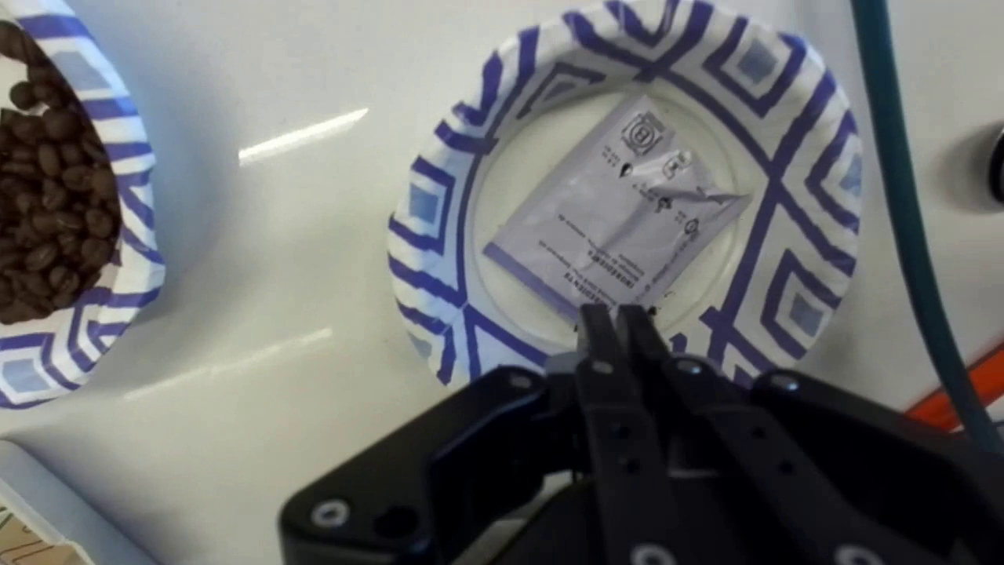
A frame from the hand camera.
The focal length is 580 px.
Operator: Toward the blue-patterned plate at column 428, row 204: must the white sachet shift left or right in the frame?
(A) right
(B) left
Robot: (B)
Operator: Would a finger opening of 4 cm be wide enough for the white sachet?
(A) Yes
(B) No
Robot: (B)
